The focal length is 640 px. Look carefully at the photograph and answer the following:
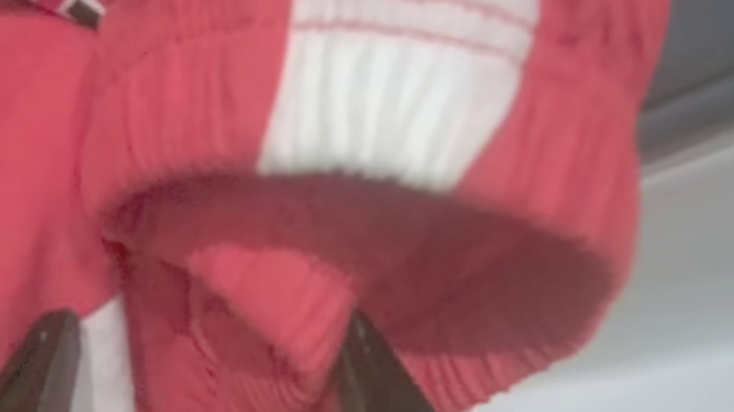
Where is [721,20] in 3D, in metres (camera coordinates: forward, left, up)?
(0.098, -0.047, 0.025)

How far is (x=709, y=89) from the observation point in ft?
0.353

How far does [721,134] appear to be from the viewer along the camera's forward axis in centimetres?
11.7

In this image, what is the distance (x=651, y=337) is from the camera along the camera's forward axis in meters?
0.154

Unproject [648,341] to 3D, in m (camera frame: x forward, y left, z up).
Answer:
(0.155, -0.061, -0.030)

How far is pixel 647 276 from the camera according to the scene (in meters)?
0.142

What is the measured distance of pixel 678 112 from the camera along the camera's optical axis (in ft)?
0.364

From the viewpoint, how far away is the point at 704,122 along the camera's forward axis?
0.114 m

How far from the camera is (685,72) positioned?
0.105 meters

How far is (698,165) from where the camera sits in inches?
4.84

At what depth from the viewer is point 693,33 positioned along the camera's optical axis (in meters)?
0.100
